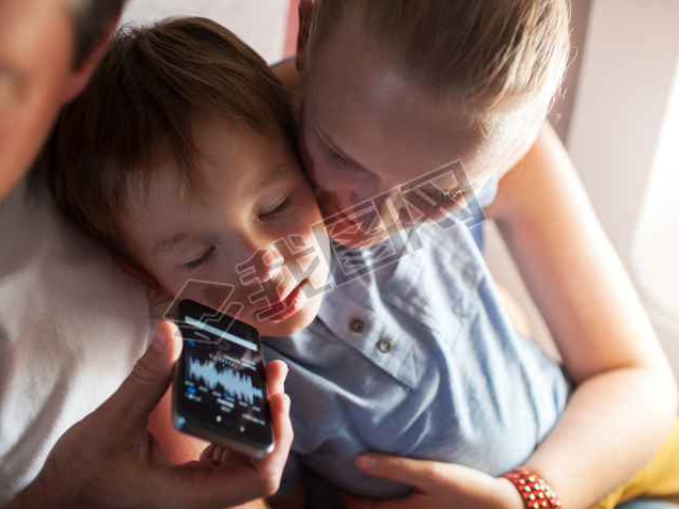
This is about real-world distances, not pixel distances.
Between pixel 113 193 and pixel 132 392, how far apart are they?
0.58 ft

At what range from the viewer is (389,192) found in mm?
557

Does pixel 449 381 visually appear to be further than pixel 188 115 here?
Yes

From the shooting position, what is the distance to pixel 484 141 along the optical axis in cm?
53

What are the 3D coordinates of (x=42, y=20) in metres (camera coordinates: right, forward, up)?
(-0.12, 0.27, 0.09)

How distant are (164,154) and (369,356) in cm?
30

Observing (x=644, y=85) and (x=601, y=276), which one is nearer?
(x=601, y=276)

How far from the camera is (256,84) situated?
61 cm

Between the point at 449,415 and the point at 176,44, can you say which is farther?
the point at 449,415

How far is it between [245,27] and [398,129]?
0.54 m

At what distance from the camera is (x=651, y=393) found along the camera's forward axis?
85cm

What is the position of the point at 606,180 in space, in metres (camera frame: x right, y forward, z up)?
(0.47, 1.18, 0.13)

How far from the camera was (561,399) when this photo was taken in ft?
2.84

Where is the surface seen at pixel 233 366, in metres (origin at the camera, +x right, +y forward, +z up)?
(-0.08, 0.53, -0.09)

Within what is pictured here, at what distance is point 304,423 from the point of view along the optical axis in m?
0.70

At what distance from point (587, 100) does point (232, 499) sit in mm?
944

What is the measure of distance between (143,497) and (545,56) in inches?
17.8

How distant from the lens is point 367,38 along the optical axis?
0.51 metres

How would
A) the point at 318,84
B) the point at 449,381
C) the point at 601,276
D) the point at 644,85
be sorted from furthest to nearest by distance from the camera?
the point at 644,85 → the point at 601,276 → the point at 449,381 → the point at 318,84

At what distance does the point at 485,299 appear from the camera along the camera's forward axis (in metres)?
0.80

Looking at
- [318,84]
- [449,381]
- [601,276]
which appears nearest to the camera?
[318,84]

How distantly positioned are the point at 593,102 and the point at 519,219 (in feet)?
1.29

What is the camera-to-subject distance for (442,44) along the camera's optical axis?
483mm
